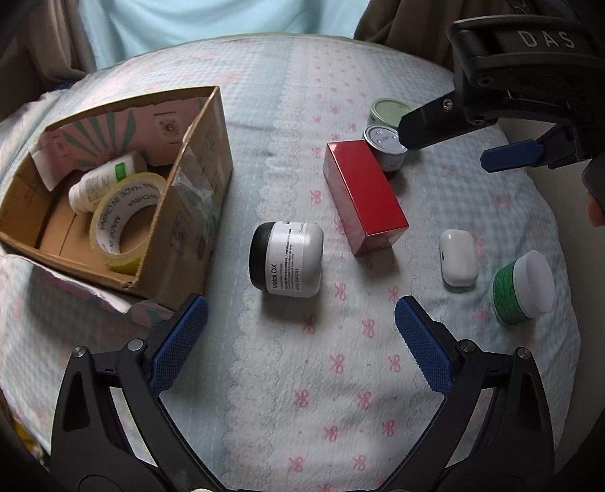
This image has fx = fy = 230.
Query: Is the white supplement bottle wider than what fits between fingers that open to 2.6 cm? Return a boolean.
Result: true
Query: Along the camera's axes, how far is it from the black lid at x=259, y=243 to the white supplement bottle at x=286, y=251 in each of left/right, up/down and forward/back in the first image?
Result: 1.9 cm right, then 0.5 cm down, then 0.5 cm back
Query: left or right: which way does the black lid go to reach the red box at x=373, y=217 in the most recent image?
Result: right
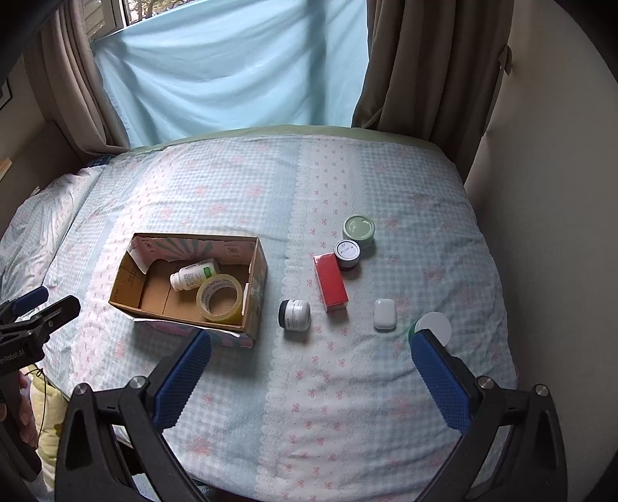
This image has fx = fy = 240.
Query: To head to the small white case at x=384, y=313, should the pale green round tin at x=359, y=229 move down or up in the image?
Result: down
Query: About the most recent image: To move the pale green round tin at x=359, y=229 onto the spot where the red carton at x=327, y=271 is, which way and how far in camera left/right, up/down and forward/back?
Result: 7.1 cm left, then 8.6 cm down, then 4.1 cm back
